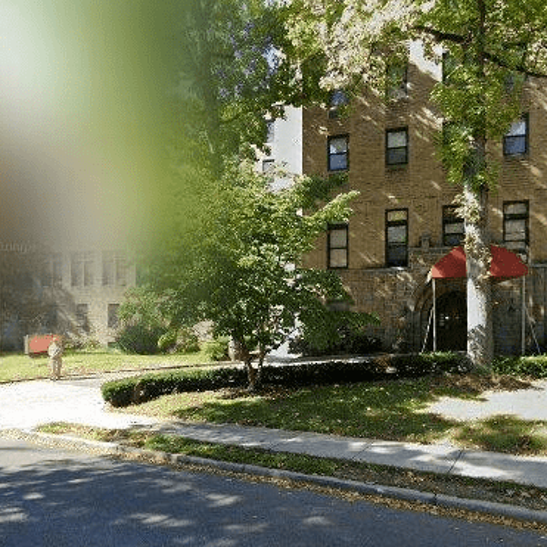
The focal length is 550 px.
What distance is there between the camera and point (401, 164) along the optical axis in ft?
81.3

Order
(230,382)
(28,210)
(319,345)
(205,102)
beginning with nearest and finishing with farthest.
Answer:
1. (319,345)
2. (230,382)
3. (205,102)
4. (28,210)

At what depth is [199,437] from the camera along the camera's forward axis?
34.1 feet

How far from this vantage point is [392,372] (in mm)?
15995

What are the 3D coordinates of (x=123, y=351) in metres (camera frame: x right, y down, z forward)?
(-8.22, 4.30, 29.49)

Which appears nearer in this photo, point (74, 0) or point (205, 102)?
point (74, 0)

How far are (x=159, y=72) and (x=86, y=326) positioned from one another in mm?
18828

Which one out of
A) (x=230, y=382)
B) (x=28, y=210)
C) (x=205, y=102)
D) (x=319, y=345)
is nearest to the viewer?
(x=319, y=345)

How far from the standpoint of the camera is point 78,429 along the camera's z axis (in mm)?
11558

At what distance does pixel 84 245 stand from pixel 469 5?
26.1 metres

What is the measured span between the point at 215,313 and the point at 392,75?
1551cm

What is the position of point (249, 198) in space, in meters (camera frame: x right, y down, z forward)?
(-0.60, -1.84, 13.85)

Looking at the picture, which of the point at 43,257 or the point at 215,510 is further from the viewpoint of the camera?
the point at 43,257

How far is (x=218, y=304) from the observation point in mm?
13268

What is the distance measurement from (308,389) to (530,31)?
12.2 meters

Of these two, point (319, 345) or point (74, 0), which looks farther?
point (74, 0)

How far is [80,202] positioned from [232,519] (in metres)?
29.4

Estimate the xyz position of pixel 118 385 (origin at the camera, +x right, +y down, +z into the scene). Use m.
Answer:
(-3.98, 2.89, 13.80)

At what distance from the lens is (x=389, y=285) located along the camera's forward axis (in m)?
24.3

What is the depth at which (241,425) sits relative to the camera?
37.6 ft

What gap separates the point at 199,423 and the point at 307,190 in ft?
24.7

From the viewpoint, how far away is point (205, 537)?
19.0 ft

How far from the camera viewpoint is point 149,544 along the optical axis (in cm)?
555
